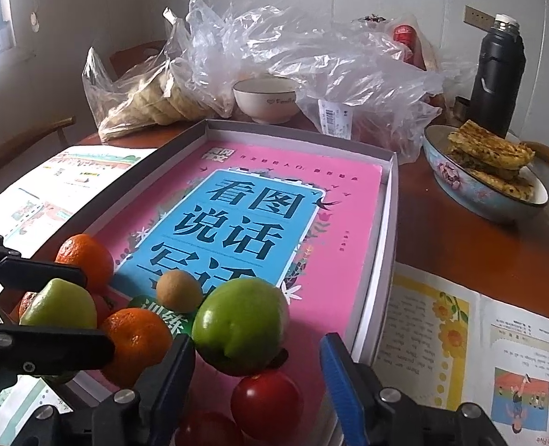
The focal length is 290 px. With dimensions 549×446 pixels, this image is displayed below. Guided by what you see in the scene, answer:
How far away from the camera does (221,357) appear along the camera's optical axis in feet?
0.36

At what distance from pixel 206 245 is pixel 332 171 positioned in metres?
0.15

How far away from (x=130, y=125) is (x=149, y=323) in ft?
1.34

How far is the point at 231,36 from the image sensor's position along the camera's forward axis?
1.143 ft

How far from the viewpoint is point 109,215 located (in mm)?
230

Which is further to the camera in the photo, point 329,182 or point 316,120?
point 316,120

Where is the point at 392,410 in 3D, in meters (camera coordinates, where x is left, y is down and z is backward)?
(-0.035, 0.052, -0.065)

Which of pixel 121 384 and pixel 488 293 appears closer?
pixel 121 384

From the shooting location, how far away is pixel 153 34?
3.576 feet

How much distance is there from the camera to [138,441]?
0.175 ft

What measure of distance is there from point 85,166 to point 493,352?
51.5 cm

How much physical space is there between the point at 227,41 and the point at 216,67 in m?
0.05

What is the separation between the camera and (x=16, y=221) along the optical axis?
26.0cm

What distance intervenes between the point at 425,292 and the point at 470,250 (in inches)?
3.40

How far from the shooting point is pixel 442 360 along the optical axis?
146 mm

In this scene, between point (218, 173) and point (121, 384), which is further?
point (218, 173)

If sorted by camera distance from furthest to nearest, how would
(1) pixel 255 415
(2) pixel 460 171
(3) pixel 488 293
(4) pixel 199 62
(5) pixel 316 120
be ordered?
(4) pixel 199 62
(5) pixel 316 120
(2) pixel 460 171
(3) pixel 488 293
(1) pixel 255 415

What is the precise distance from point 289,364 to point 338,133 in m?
0.26

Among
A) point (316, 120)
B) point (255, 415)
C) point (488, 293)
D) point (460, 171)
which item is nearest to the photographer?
point (255, 415)

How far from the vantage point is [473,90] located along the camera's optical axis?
0.47 meters

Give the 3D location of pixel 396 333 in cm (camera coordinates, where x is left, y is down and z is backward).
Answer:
(-7.9, 6.8, -16.3)

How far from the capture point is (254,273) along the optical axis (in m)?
0.19

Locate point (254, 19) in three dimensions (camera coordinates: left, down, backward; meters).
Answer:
(0.024, -0.289, -0.333)
